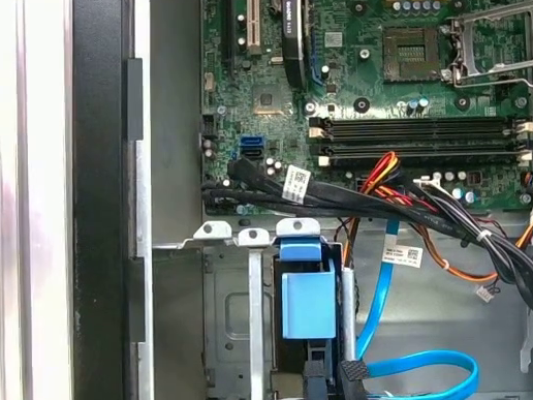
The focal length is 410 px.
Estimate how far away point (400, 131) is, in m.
0.30
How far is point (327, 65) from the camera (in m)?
0.31
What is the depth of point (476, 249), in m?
0.31
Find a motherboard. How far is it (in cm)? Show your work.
Location: (325, 63)
Edge pixels: (202, 89), (528, 89)
Apparent size = 528 - 202 = 326 px
True size: about 24.3 cm
Depth = focal length * true size / apparent size = 410 * 24.3 / 326 = 30.6 cm
